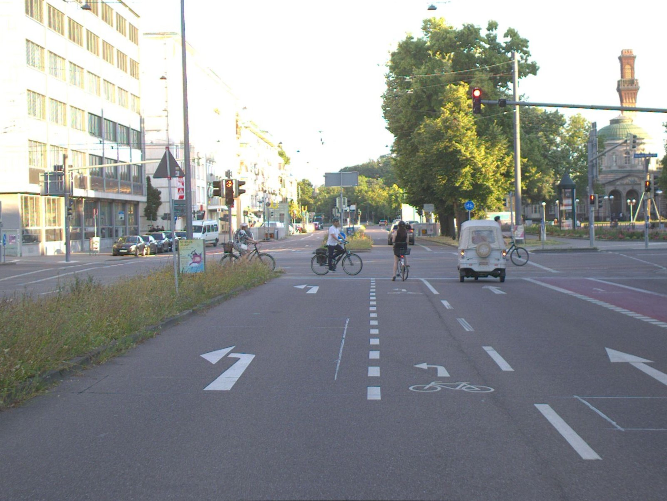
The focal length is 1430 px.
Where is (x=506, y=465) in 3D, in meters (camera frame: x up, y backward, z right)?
(-1.39, -9.30, 1.13)

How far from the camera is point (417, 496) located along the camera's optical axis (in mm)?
8242

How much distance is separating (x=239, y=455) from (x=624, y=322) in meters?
14.3

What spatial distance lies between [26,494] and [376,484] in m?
2.08

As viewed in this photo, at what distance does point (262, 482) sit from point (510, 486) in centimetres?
150

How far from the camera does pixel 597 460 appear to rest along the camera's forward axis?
31.0ft

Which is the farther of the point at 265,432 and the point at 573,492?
the point at 265,432

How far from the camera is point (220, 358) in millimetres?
16534

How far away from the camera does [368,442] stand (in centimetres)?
1024

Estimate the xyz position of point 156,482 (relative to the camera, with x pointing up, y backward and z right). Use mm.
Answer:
(-1388, -8610, -1063)

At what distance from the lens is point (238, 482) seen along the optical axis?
8.71 meters

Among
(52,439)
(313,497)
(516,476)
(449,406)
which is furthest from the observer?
(449,406)

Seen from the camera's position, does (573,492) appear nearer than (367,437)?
Yes

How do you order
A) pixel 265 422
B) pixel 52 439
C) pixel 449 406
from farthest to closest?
pixel 449 406 → pixel 265 422 → pixel 52 439

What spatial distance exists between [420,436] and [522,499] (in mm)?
2473

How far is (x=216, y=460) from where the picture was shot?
940cm

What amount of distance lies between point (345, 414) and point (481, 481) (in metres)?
3.21

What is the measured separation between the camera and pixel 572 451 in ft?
32.5

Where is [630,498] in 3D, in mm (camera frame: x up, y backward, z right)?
(-1409, -8185, 1699)

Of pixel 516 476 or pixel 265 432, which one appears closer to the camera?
pixel 516 476

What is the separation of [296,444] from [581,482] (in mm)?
2310

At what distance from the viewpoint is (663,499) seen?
26.8ft

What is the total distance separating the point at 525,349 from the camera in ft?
58.9
